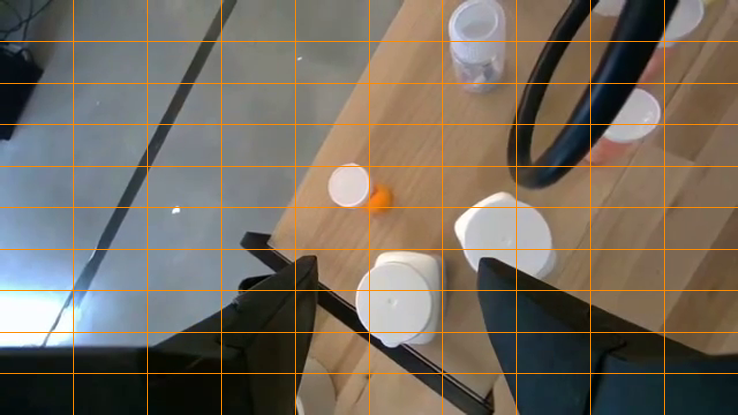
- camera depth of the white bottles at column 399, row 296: 182 millimetres
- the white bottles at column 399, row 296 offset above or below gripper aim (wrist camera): down 46 millimetres
